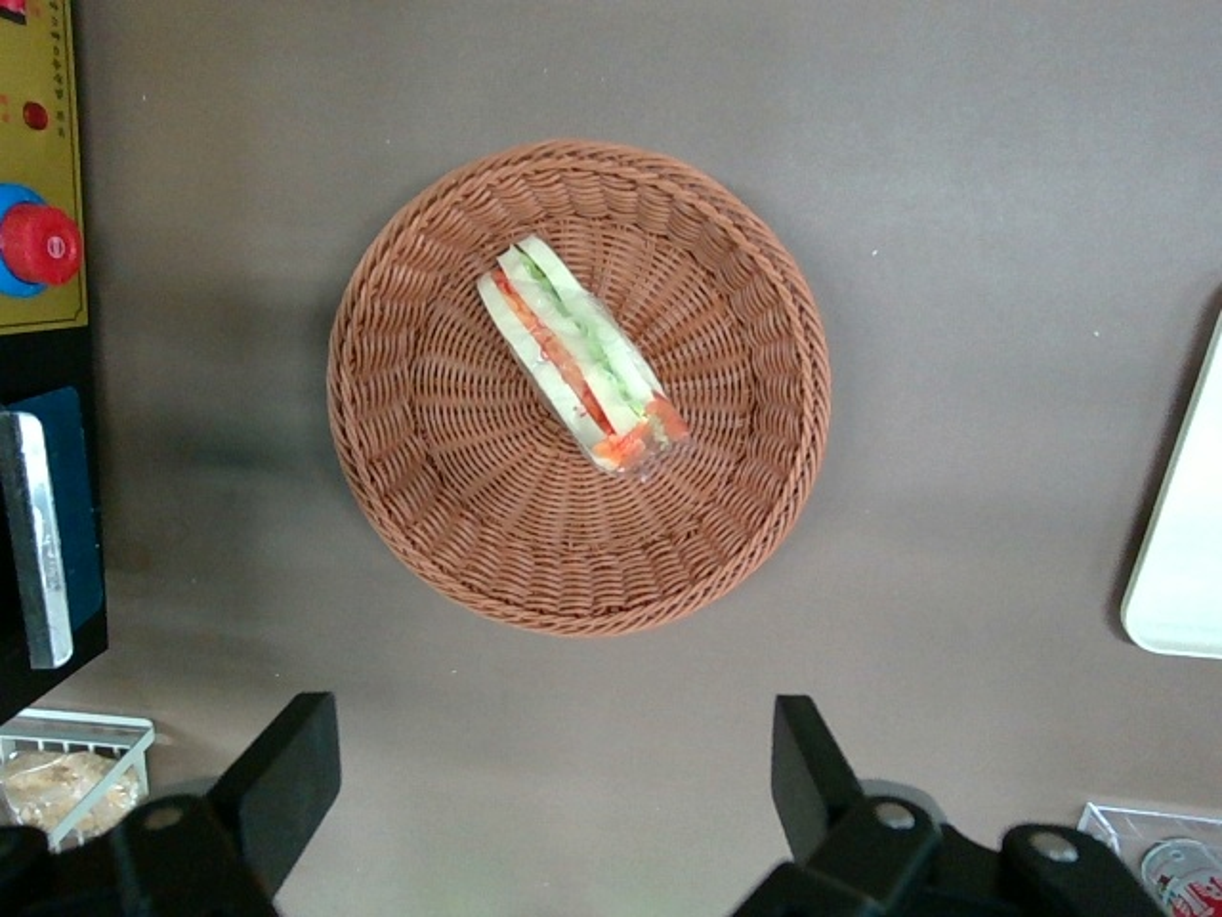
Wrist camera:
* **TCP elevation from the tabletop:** 33.7 centimetres
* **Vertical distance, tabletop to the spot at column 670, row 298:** 1.9 centimetres
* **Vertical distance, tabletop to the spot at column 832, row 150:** 0.0 centimetres
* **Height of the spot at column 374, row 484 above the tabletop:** 5.0 centimetres
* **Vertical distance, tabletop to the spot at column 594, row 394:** 11.5 centimetres
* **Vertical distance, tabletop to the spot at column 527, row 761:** 0.0 centimetres
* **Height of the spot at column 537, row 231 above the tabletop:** 1.5 centimetres
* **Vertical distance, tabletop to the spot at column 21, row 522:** 12.3 centimetres
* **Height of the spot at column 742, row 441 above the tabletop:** 1.6 centimetres
